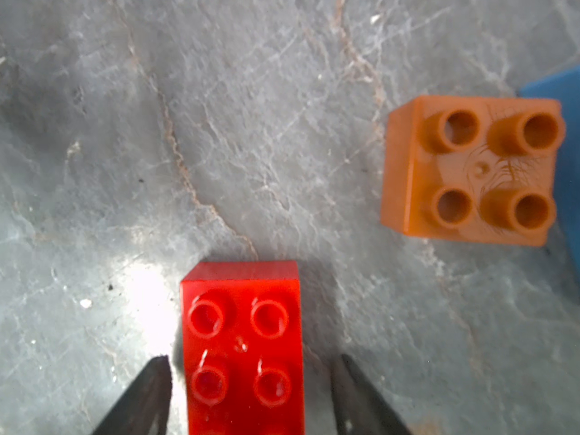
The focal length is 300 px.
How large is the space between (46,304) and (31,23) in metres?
0.089

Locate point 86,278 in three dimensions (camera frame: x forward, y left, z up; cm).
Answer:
(9.7, 7.0, -2.0)

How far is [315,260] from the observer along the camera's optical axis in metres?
0.098

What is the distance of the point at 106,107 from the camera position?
0.297ft

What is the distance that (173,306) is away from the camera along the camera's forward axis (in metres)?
0.099

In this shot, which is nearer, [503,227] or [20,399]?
[503,227]

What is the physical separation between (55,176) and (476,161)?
4.84 inches

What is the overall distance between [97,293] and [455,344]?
0.116 m

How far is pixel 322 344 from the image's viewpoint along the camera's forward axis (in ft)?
0.334

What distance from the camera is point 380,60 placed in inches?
3.62

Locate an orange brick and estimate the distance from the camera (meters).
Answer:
[472, 171], 0.077 meters

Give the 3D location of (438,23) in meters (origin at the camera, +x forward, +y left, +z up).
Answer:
(0.091, -0.042, 0.052)

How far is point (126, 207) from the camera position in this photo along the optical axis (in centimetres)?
9.4

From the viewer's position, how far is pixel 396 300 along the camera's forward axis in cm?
10.1

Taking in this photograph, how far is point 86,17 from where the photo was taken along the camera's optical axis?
0.087m

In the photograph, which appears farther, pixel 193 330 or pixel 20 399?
pixel 20 399

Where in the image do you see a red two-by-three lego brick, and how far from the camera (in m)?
(242, 326), 0.079 m
